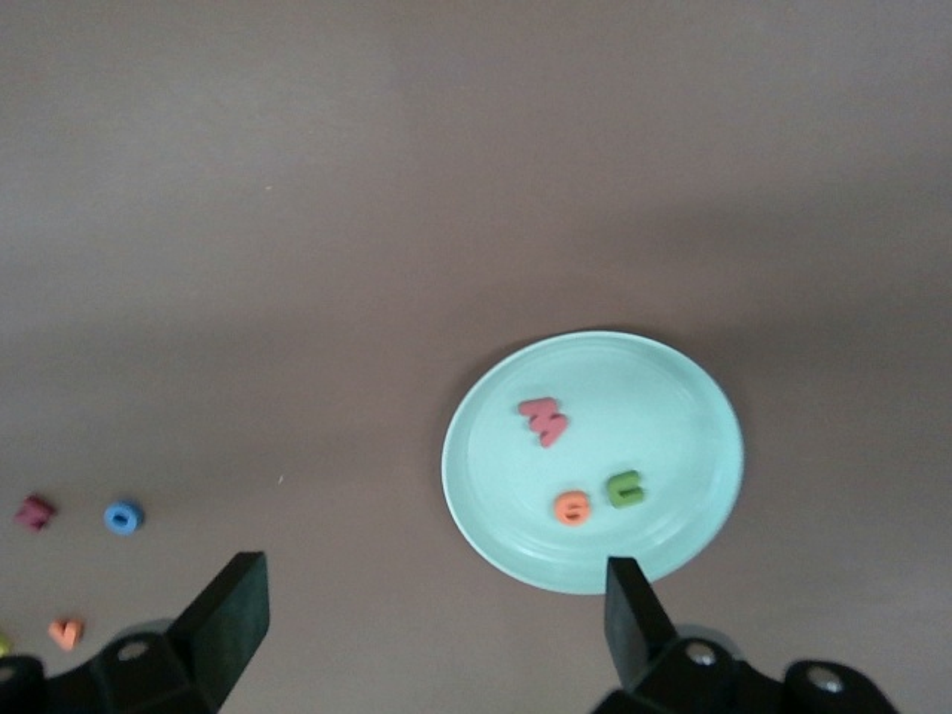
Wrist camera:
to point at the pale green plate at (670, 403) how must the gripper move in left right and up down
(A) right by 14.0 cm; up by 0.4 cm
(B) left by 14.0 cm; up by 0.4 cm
(A)
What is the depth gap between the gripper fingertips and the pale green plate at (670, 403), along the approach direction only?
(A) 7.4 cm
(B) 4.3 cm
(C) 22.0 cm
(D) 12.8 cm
(C)
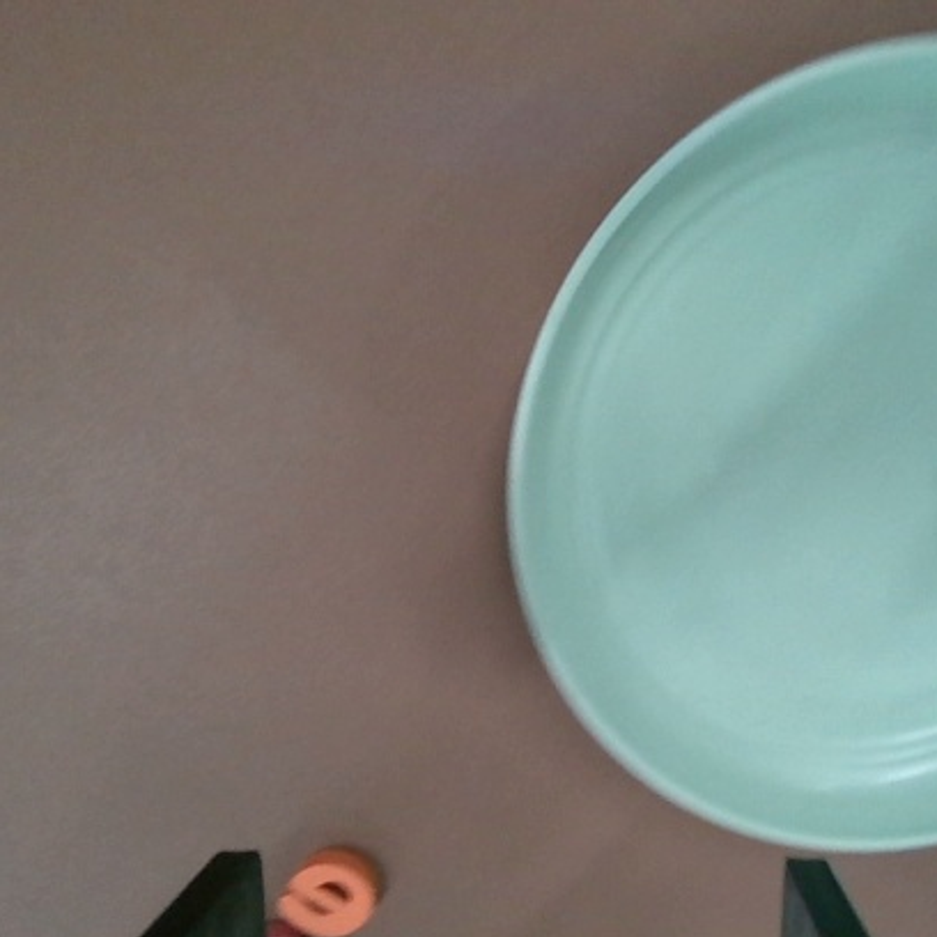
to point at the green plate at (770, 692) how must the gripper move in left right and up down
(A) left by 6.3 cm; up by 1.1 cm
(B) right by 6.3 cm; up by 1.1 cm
(B)
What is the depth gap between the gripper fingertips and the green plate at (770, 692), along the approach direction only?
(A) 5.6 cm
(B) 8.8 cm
(B)
